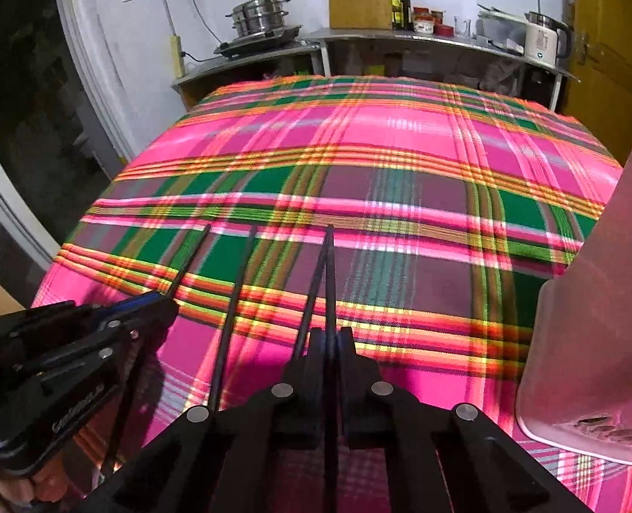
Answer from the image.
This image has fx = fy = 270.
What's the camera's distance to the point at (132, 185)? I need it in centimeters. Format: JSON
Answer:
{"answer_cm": 28.2}
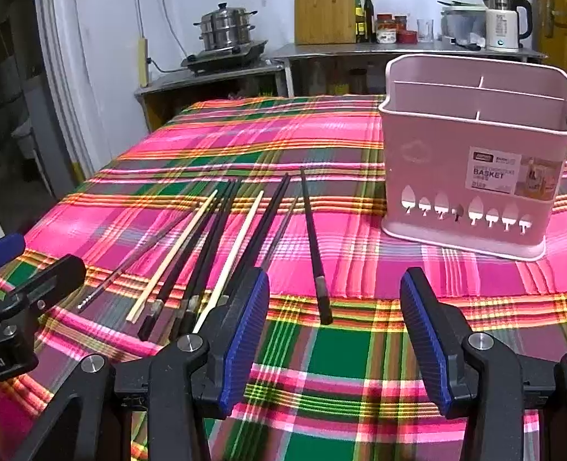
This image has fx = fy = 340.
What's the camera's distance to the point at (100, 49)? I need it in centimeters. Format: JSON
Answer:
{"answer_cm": 115.2}
